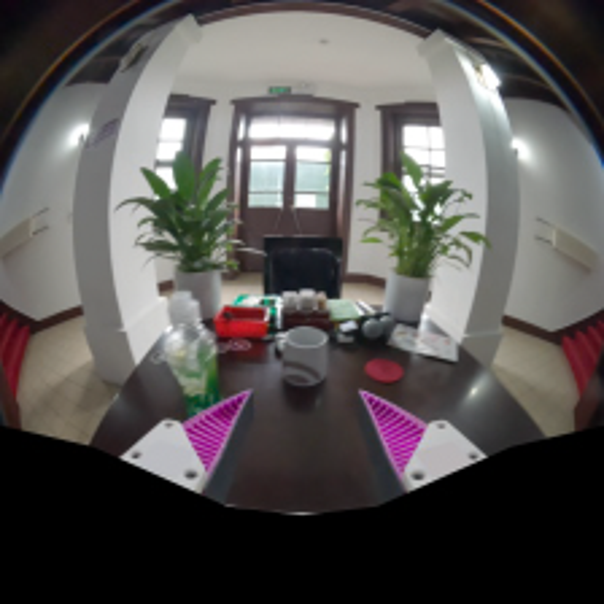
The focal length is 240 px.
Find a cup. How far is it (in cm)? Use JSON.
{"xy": [306, 354], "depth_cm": 42.6}
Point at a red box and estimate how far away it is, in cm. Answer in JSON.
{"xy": [244, 324], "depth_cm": 59.3}
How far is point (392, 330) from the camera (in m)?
0.63
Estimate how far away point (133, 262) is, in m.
1.15
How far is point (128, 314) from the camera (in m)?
1.12
